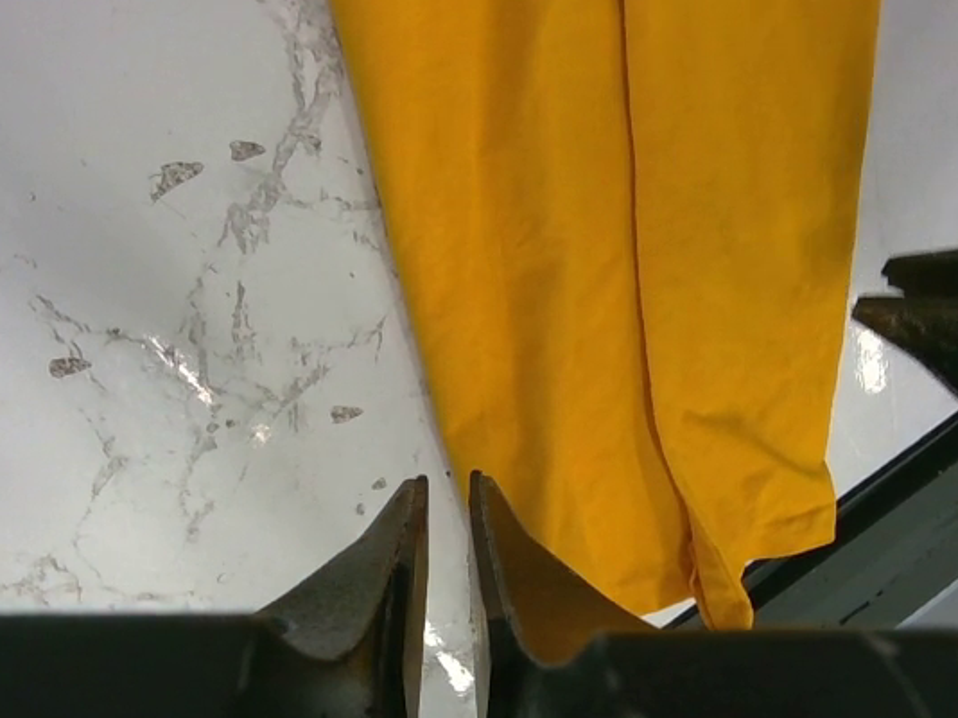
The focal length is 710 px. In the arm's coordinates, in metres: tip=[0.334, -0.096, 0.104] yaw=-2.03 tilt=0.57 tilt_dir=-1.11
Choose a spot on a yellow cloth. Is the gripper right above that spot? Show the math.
Yellow cloth: pixel (616, 153)
Going straight down, the gripper lands at: (341, 344)
Gap right in the picture ≈ 0.096 m
Gap up in the picture ≈ 0.056 m
Picture right, in the arm's axes = (cos(yaw), sin(yaw)) = (cos(-2.03), sin(-2.03)) = (-0.443, -0.896)
Picture up, in the arm's axes = (-sin(yaw), cos(yaw)) = (0.896, -0.443)
Move = gap right × picture right + gap up × picture up = 0.096 × (-0.443, -0.896) + 0.056 × (0.896, -0.443) = (0.008, -0.111) m
New position = tip + move = (0.334, -0.096) + (0.008, -0.111) = (0.342, -0.207) m
Distance to move = √(0.008² + (-0.111)²) = 0.111 m
Lined up (within 0.02 m)? 0.111 ≥ 0.02, so no
